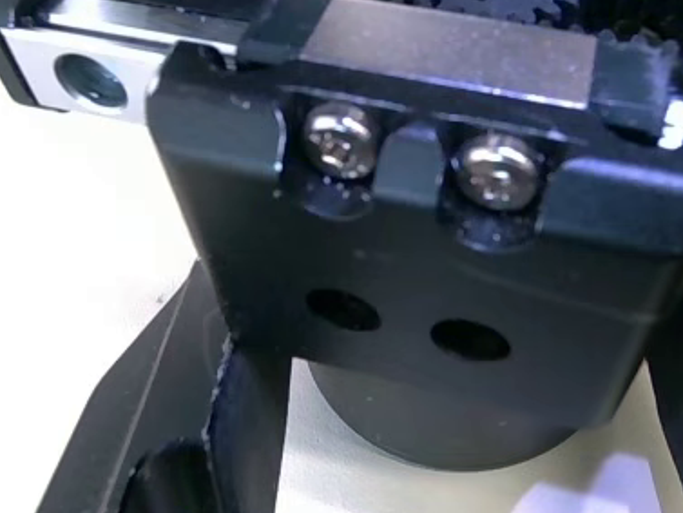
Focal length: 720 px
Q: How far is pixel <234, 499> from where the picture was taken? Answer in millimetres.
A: 67
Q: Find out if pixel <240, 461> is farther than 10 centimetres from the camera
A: no
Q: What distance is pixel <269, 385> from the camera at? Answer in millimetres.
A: 76
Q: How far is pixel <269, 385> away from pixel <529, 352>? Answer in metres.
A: 0.031
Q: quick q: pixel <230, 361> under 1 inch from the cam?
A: no
